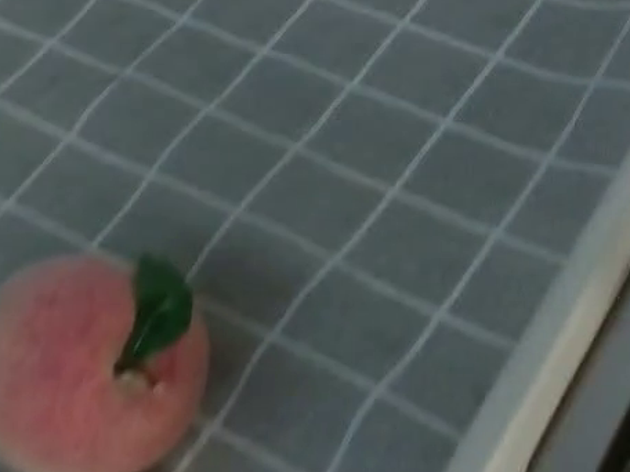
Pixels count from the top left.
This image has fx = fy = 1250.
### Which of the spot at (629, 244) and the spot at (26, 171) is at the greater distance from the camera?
the spot at (26, 171)

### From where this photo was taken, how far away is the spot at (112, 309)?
413 mm

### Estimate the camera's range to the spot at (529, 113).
501 mm

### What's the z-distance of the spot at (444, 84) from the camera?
523 mm

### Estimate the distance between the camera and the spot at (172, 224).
516 mm

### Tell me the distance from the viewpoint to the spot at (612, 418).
223 mm

